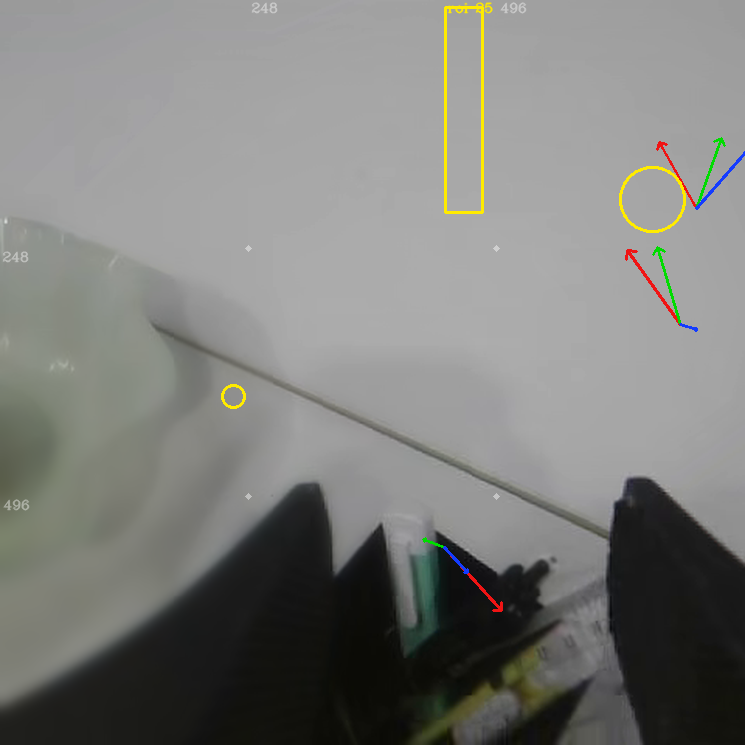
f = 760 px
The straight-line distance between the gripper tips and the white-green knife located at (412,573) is 113 millimetres.
